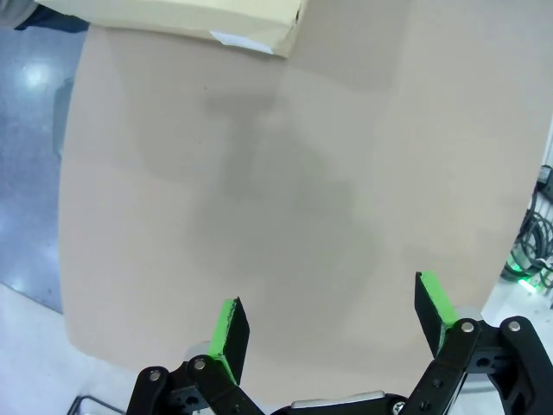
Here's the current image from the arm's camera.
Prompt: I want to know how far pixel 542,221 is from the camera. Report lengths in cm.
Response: I'd estimate 45.8 cm.

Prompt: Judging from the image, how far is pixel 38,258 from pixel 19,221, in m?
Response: It comes to 0.226 m.

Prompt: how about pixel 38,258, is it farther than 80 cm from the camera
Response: Yes.

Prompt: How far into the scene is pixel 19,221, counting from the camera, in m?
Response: It's roughly 1.255 m from the lens.

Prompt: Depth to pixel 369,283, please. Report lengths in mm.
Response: The depth is 363 mm.

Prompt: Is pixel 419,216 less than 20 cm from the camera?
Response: No.

